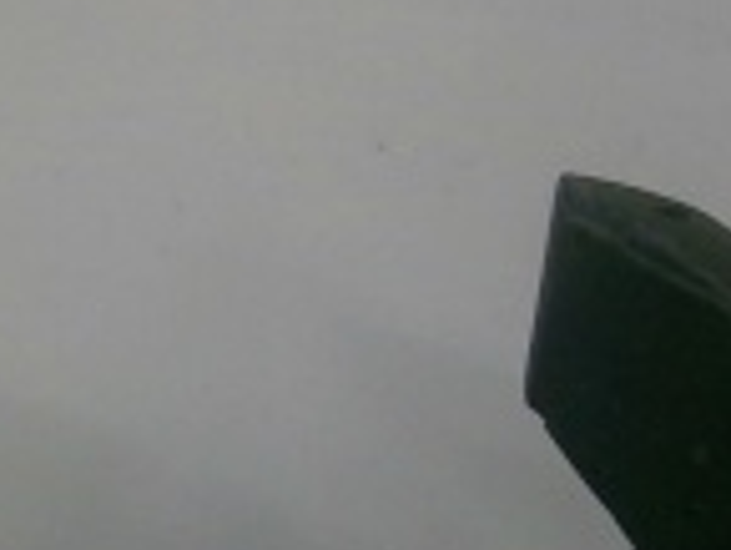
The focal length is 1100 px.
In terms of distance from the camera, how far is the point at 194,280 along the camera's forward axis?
0.167 m

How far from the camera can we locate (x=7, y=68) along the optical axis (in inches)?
7.97

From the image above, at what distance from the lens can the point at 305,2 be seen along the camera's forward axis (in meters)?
0.216

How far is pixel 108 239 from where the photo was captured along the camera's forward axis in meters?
0.172

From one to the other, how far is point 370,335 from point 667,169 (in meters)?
0.057

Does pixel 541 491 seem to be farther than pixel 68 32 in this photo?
No

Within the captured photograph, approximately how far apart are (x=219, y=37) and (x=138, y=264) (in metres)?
0.060

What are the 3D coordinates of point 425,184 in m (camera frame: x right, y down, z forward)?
(0.009, -0.015, 0.182)

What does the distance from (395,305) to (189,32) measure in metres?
0.078

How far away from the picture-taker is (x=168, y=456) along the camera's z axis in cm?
14.5

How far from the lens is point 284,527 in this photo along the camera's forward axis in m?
0.140

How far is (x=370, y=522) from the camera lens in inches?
5.54

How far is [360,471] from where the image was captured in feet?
0.477

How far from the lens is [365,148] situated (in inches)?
7.37

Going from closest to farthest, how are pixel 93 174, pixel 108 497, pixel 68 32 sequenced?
pixel 108 497 < pixel 93 174 < pixel 68 32

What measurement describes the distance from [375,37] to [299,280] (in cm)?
6.2

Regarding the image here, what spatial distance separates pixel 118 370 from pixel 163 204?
0.034m

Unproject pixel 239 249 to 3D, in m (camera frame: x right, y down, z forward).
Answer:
(-0.020, -0.004, 0.171)

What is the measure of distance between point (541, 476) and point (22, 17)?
0.137 metres

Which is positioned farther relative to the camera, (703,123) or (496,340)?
(703,123)

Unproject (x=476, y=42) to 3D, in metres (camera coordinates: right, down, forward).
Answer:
(0.019, -0.042, 0.207)

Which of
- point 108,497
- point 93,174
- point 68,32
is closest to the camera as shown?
point 108,497
